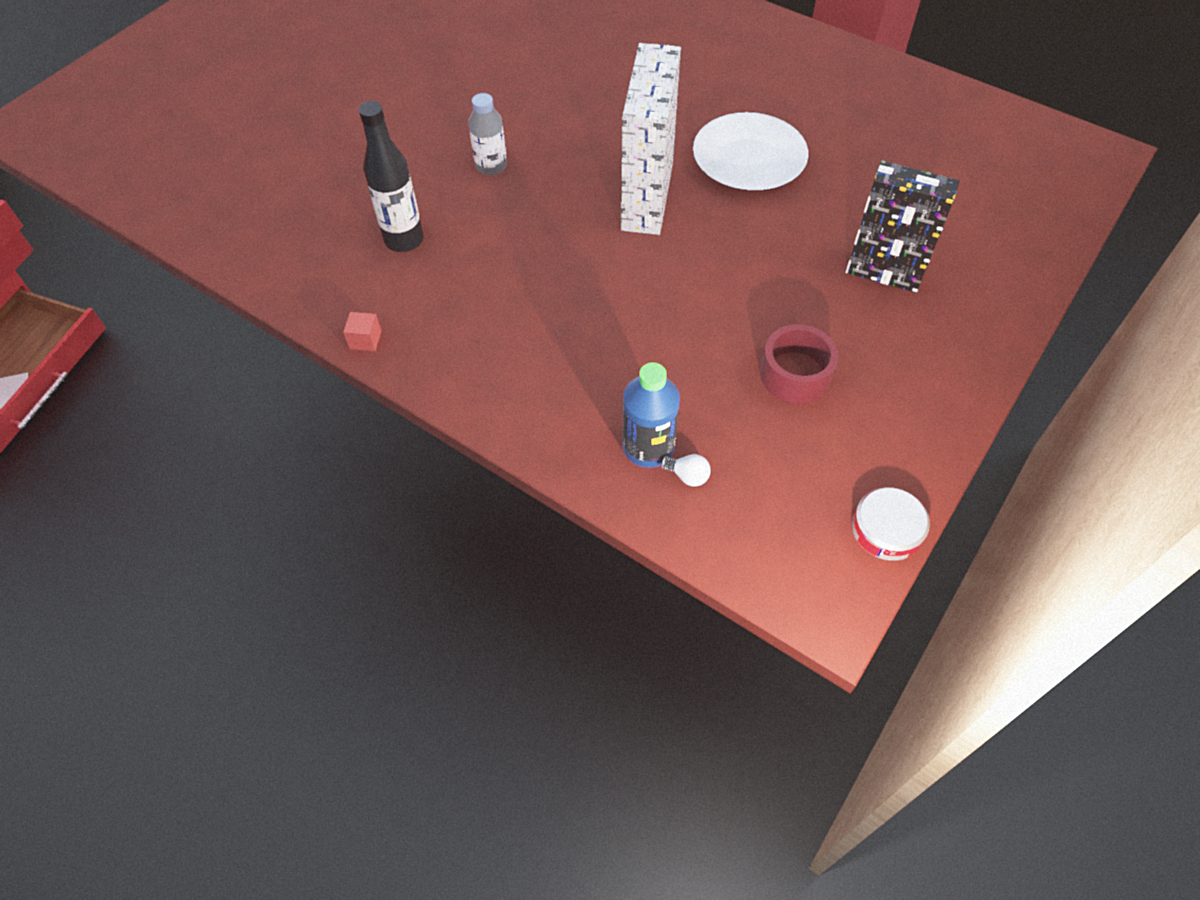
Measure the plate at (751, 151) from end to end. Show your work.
True span ≈ 17.7 cm
Edge pixels: (694, 151), (807, 151)
Apparent span = 807 − 694 = 113 px
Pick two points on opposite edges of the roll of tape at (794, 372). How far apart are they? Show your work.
True span ≈ 10.8 cm
Edge pixels: (785, 400), (810, 326)
Apparent span = √((810 − 785)² + (400 − 326)²) = 78 px
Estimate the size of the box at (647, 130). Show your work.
True span ≈ 25.7 cm
Edge pixels: (641, 232), (654, 44)
Apparent span = √((654 − 641)² + (232 − 44)²) = 188 px
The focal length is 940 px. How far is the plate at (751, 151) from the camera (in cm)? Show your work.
Distance from the camera = focal length × true span / apparent span = 940 × 17.7 / 113 = 147.2 cm
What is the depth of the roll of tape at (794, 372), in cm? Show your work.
Distance from the camera = focal length × true span / apparent span = 940 × 10.8 / 78 = 130.2 cm
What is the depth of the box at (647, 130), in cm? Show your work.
Distance from the camera = focal length × true span / apparent span = 940 × 25.7 / 188 = 128.5 cm
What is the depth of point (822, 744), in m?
1.80
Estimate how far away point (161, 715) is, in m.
1.85
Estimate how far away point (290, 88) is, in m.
1.60
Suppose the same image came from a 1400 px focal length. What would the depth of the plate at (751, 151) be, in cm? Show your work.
Distance from the camera = focal length × true span / apparent span = 1400 × 17.7 / 113 = 219.3 cm
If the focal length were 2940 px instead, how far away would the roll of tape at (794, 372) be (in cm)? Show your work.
Distance from the camera = focal length × true span / apparent span = 2940 × 10.8 / 78 = 407.1 cm
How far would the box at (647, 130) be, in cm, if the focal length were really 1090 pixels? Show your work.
Distance from the camera = focal length × true span / apparent span = 1090 × 25.7 / 188 = 149.0 cm
